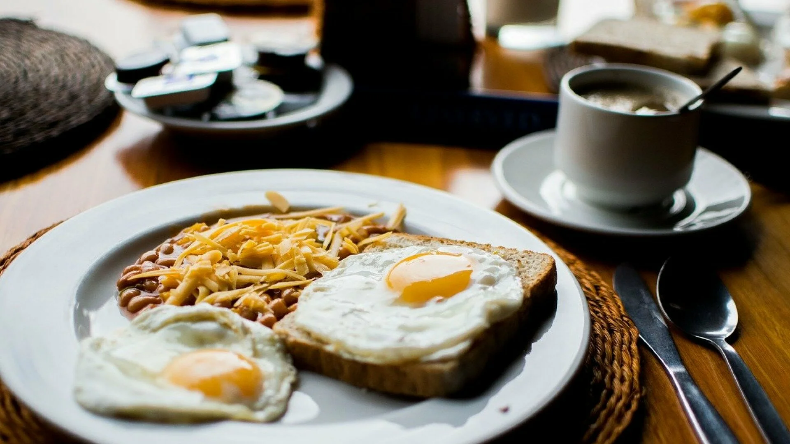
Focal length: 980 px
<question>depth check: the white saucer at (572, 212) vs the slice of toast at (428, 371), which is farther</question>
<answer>The white saucer</answer>
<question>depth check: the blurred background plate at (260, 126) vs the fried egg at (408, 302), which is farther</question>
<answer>The blurred background plate</answer>
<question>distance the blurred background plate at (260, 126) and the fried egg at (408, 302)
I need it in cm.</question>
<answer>About 20.0 cm</answer>
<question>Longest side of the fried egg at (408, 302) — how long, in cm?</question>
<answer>About 10.2 cm</answer>
